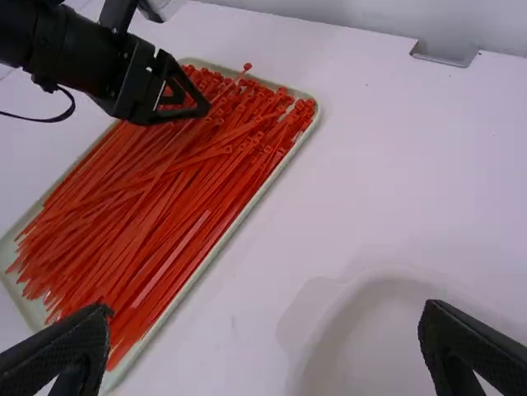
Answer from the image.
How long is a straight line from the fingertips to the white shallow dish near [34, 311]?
360 mm
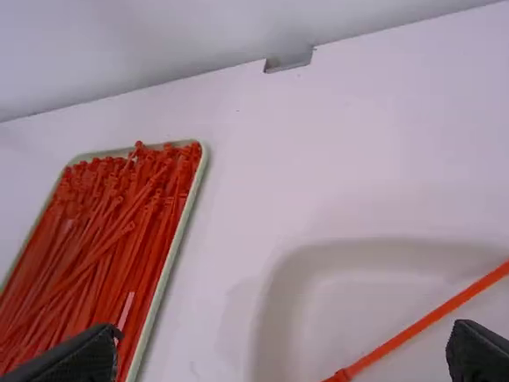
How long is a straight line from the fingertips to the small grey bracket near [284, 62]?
419 mm
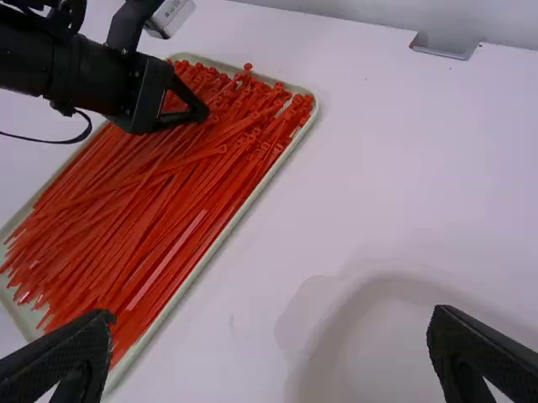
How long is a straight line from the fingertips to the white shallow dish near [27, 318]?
358 mm
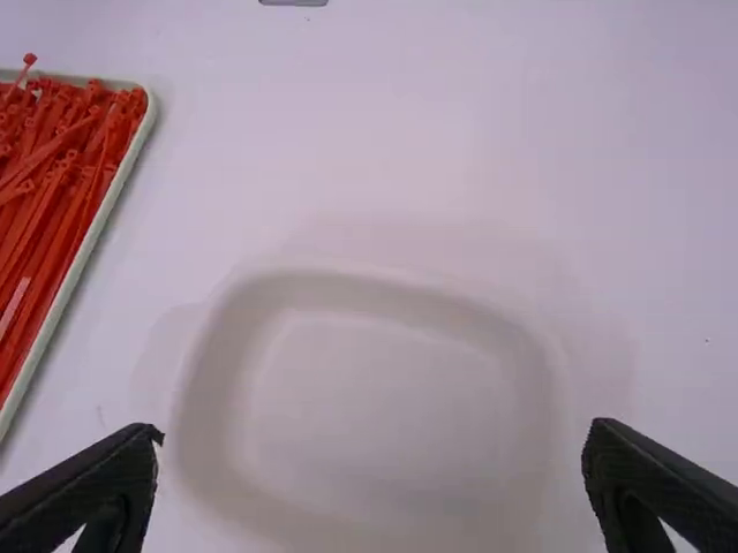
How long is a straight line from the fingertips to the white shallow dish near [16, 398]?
291 mm
